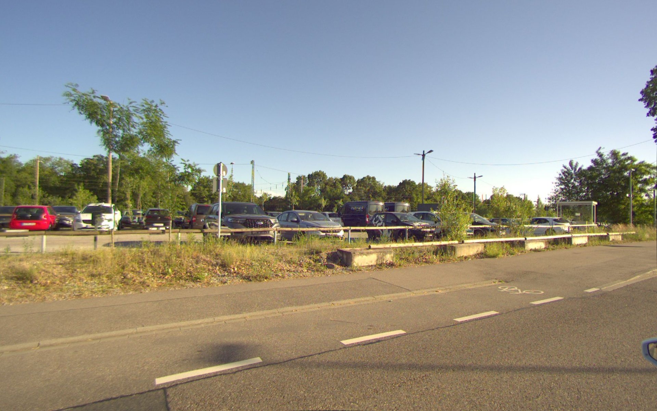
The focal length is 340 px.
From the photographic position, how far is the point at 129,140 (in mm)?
8689

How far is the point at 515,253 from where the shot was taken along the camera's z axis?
11.9 m

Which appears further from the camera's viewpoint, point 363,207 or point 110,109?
point 363,207

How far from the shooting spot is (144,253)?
7.80 meters

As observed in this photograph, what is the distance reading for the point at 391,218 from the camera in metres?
16.6

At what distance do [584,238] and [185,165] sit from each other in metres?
18.3

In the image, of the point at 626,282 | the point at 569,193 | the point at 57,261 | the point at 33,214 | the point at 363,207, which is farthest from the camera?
the point at 569,193

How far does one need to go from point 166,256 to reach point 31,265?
2340 millimetres

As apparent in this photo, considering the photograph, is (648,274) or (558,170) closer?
(648,274)

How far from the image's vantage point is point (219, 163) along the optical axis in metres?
10.1

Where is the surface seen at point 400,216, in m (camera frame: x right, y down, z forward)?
(3.44, 0.41, 16.69)

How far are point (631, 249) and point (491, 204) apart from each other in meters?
5.99

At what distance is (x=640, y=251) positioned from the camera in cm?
1260

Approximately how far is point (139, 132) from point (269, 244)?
474 centimetres

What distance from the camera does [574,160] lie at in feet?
95.4

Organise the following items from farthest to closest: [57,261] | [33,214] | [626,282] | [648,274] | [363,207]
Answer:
[363,207] → [33,214] → [648,274] → [626,282] → [57,261]

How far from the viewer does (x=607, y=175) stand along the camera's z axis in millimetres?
27335

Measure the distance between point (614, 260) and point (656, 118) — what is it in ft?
177

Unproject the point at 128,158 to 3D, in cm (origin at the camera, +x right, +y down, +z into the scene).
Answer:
(-486, -114, 807)

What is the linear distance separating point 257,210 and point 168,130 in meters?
4.12

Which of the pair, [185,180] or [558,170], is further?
[558,170]

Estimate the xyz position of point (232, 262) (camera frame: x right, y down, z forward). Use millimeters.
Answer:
(-2434, 1287, 8311)

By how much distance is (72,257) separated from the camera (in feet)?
22.9
